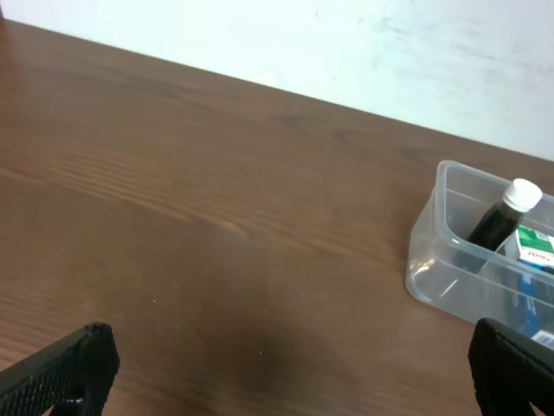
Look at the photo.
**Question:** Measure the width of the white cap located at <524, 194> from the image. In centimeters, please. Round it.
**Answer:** 3 centimeters

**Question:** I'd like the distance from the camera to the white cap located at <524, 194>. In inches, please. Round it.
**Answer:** 14 inches

